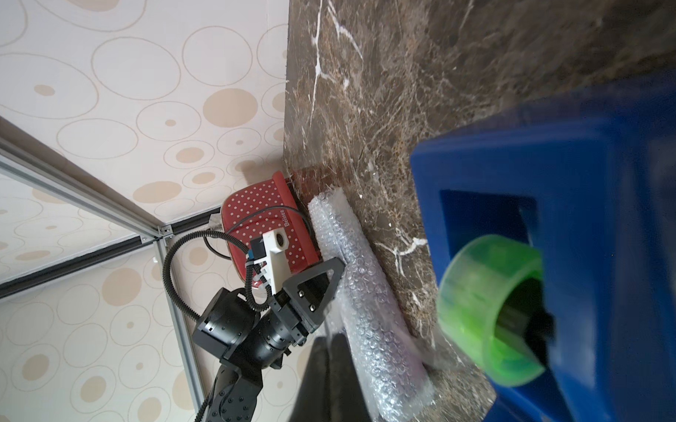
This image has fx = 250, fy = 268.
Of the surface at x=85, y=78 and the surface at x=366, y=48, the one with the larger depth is the surface at x=85, y=78.
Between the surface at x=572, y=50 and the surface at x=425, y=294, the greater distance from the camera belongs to the surface at x=425, y=294.
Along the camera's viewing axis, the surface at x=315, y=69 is 301 mm out.
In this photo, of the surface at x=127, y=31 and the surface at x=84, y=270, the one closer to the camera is the surface at x=127, y=31.
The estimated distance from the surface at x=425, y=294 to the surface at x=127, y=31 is 454 mm.
